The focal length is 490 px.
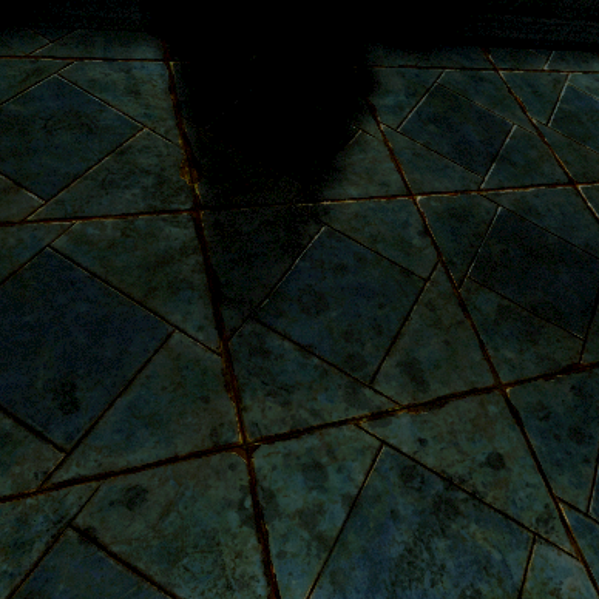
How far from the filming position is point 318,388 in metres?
2.39

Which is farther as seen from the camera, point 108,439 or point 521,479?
point 521,479

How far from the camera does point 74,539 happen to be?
1926 millimetres

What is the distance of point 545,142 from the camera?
3.77 metres

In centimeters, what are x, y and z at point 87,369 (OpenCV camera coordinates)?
(-93, 32, 228)

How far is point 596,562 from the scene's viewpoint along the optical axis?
2114 millimetres

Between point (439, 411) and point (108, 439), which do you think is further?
point (439, 411)

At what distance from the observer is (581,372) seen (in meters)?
2.66

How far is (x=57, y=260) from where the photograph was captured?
2.57 meters

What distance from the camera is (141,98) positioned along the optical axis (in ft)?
10.8

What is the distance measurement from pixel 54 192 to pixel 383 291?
1.86 m

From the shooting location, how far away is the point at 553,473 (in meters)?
2.32

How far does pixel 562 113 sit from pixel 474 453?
126 inches

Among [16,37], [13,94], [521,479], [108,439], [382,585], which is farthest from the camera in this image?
[16,37]

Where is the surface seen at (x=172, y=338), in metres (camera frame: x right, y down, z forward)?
(-0.60, 0.19, 2.42)

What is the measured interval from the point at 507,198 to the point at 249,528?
2679 mm

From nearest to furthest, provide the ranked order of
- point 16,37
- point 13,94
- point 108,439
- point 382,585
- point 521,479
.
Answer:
point 382,585 → point 108,439 → point 521,479 → point 13,94 → point 16,37

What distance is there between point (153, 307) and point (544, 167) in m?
2.97

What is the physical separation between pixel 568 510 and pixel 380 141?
2541 millimetres

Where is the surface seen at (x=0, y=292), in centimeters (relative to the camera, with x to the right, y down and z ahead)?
(-138, -3, 243)

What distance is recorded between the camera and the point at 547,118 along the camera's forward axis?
395cm

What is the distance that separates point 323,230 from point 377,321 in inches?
26.0

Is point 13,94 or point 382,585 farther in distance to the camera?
point 13,94
